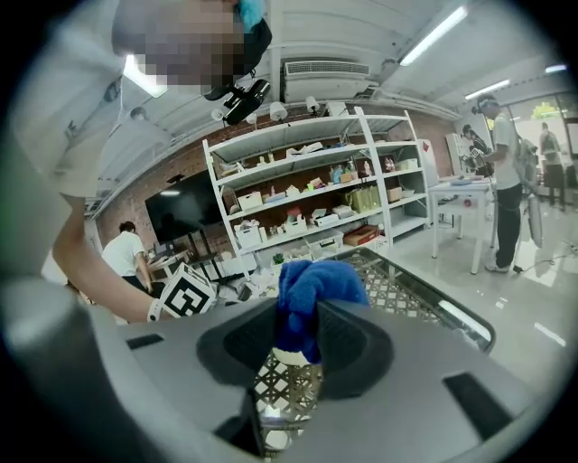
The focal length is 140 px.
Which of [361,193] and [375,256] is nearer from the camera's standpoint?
[375,256]

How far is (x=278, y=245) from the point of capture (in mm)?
2096

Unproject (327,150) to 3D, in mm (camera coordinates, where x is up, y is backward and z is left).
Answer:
(931, -1414, -385)

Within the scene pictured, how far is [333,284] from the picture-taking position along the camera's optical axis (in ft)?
0.335

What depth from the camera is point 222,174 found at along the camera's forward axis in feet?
4.750

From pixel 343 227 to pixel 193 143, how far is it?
2.984 meters

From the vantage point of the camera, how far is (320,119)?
1.340 metres

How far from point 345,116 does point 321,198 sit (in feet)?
3.962

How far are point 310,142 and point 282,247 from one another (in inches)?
67.59

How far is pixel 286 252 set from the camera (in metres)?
1.865

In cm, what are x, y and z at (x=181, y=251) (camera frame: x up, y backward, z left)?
(-36.0, -199.9, 197.3)

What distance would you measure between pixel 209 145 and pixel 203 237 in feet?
5.012

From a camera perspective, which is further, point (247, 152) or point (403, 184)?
point (403, 184)

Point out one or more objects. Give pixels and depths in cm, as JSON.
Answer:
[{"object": "cloth", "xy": [311, 290], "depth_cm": 9.7}]

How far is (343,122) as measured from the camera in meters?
1.463

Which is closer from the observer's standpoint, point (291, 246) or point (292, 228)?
point (292, 228)

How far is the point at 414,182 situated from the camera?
1.835 m

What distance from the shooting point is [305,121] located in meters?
1.333
